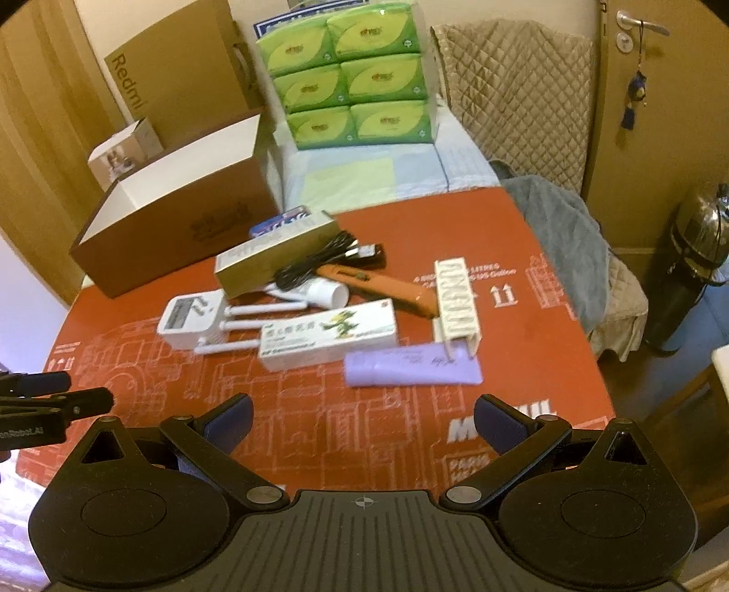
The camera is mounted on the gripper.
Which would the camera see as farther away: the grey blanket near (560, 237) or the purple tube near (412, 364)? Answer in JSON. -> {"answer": "grey blanket"}
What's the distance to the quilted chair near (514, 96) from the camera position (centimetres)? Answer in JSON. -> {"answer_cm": 62.6}
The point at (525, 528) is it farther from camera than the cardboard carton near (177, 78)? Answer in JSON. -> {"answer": false}
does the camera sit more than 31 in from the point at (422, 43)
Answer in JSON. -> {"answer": false}
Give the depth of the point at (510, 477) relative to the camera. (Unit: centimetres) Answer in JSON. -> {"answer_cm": 6.2}
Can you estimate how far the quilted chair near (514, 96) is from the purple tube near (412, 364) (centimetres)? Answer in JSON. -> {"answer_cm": 73.4}
